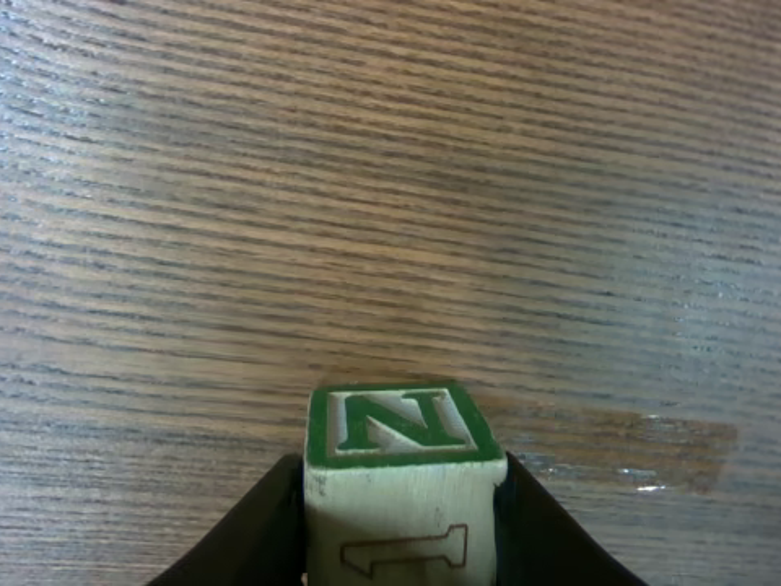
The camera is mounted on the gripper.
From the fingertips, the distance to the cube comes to 2 cm.
